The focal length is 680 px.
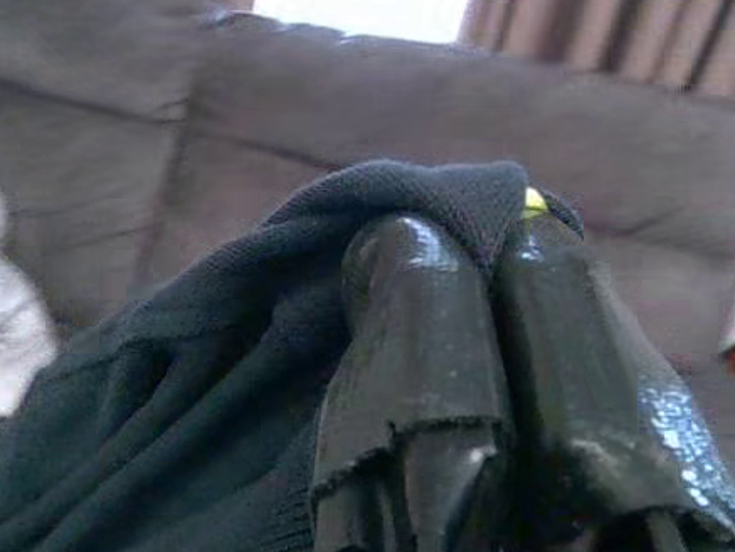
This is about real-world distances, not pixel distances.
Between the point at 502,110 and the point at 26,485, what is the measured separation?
2.909 ft

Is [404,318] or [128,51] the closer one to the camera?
[404,318]

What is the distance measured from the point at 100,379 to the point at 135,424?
0.83 inches

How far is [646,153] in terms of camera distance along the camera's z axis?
0.946 metres

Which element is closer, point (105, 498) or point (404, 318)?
point (404, 318)

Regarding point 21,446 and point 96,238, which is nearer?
point 21,446

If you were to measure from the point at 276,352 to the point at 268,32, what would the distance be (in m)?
0.951

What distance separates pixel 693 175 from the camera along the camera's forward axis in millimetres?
951

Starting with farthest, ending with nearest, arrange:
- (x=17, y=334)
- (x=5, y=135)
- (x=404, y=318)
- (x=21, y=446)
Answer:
(x=5, y=135)
(x=17, y=334)
(x=21, y=446)
(x=404, y=318)

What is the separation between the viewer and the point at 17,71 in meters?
0.946

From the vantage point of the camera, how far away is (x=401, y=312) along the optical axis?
0.066 metres

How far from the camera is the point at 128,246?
0.957 meters

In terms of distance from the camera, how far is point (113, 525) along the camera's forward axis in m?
0.115

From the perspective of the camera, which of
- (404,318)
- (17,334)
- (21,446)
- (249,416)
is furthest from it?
(17,334)

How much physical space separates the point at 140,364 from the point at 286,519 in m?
0.055

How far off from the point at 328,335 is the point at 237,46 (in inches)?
37.37

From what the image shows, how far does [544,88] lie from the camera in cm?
94.4

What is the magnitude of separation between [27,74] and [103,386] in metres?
0.963

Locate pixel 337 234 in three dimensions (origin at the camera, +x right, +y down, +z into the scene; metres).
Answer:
(-0.005, -0.006, 0.103)

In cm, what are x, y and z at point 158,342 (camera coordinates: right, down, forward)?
(-3.7, 1.2, 12.3)

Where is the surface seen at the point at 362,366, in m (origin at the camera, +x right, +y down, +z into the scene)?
(-0.001, 0.008, 0.064)

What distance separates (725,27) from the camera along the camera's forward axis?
1.090 m

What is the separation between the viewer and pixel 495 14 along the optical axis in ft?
3.674
